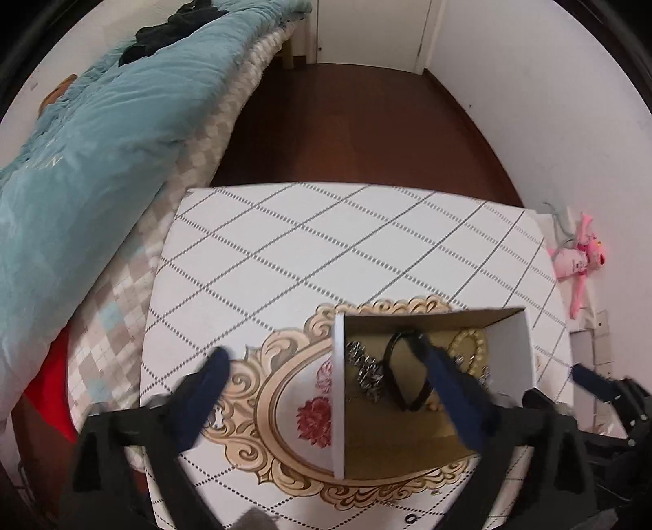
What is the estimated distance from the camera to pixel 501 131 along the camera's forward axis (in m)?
0.831

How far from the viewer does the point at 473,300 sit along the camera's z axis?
0.248 metres

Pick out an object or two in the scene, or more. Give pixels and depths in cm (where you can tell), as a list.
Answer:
- box (338, 391): 14.6 cm
- bed (90, 134)

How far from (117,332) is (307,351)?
0.712 ft

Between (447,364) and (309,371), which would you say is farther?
(309,371)

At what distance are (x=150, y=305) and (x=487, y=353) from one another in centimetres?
37.5

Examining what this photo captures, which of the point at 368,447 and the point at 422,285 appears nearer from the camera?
the point at 368,447

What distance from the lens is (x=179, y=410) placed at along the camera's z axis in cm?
6.4

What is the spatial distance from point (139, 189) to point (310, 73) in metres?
1.672

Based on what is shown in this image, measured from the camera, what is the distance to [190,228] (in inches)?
10.52

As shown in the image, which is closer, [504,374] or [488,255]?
[504,374]

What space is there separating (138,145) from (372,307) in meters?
0.318

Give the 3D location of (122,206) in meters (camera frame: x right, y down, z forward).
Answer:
(-0.228, -0.078, 0.199)

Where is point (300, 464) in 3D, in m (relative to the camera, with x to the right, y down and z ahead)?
(-0.025, 0.169, 0.180)

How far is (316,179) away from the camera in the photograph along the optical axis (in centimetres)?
87.3

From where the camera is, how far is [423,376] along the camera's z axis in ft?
0.700

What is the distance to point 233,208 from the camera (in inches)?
11.01

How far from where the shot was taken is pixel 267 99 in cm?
111.5
